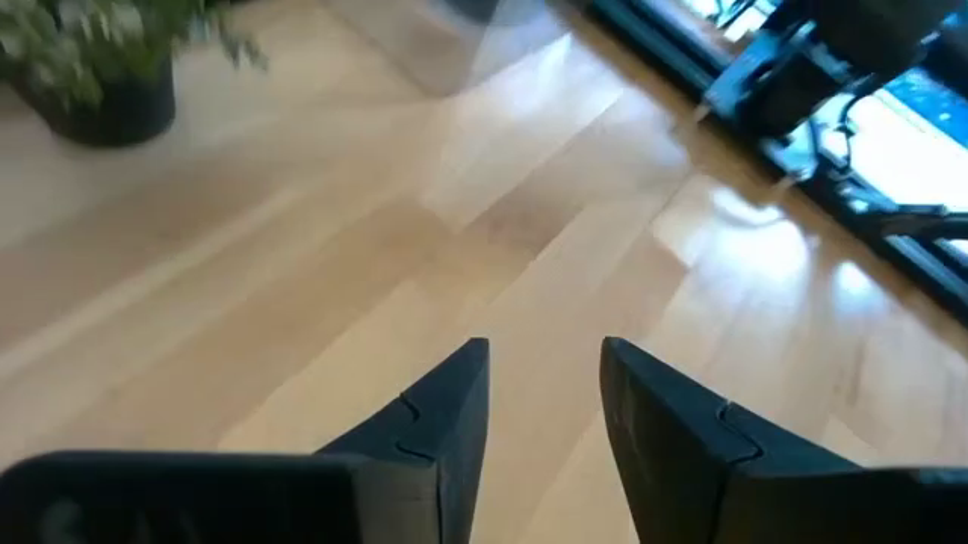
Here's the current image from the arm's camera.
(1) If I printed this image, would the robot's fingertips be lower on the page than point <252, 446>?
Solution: No.
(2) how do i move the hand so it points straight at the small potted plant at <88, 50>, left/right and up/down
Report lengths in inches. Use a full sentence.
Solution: Getting the TCP in line with the small potted plant at <88, 50> takes 5.7 inches to the left and 2.8 inches up.
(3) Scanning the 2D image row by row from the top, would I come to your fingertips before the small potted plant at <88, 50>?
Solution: No.
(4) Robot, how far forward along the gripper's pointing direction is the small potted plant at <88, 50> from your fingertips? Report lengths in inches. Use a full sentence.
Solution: Only counting the approach direction, the small potted plant at <88, 50> is forward of the fingertip plane by 3.2 inches.
